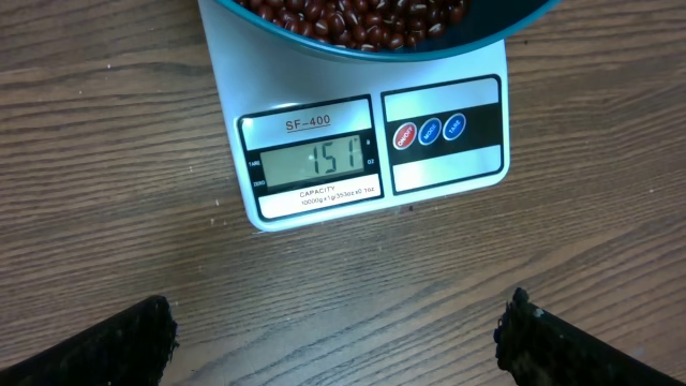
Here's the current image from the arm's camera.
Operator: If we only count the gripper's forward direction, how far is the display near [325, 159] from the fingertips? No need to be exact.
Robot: I'd say 4 in.
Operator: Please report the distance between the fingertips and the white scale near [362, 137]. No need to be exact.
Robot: roughly 4 in
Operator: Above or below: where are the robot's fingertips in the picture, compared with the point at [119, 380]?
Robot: The robot's fingertips appear above the point at [119, 380] in the picture.
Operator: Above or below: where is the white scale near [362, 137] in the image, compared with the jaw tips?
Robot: In the image, the white scale near [362, 137] is above the jaw tips.
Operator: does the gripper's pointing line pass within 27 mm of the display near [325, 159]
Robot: yes
